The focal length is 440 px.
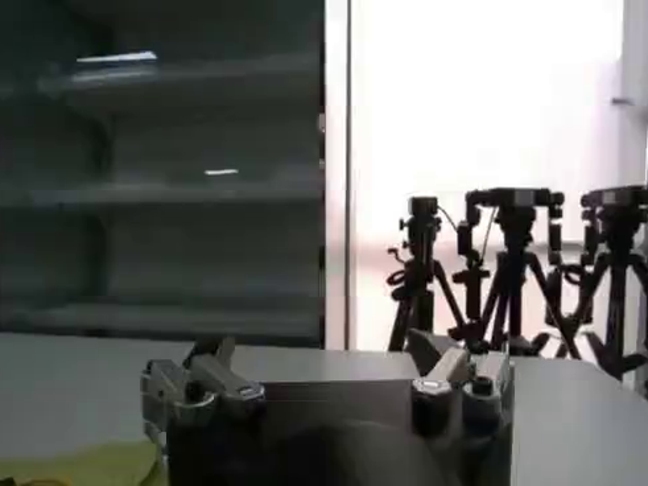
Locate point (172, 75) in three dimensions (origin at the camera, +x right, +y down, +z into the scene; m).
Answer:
(-0.417, -0.457, 1.193)

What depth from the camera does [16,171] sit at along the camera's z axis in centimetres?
126.0

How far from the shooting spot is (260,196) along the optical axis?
1.16 m

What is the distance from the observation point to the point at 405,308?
1197mm

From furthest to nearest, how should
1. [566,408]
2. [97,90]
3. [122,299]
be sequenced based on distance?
[122,299] > [97,90] > [566,408]

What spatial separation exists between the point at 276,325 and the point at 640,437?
0.86 meters

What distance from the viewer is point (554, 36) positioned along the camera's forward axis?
1570 mm

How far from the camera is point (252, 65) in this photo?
1.18m

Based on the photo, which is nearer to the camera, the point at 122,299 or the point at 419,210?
the point at 419,210

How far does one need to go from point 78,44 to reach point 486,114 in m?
1.47

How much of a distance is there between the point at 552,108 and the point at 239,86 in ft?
3.62

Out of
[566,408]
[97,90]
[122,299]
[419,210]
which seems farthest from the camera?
[122,299]

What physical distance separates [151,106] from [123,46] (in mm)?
377

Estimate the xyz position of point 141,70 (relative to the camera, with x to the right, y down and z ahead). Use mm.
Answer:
(-506, -477, 1204)

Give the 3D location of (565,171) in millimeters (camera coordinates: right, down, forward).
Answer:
(863, -257, 1581)

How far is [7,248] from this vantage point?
4.032ft

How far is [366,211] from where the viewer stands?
1.62 m

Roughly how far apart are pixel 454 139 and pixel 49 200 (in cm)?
135.6

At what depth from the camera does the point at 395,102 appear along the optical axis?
1621 mm

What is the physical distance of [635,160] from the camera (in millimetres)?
1558

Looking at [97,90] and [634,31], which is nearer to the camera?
[97,90]

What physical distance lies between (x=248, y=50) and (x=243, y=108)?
22.2 centimetres
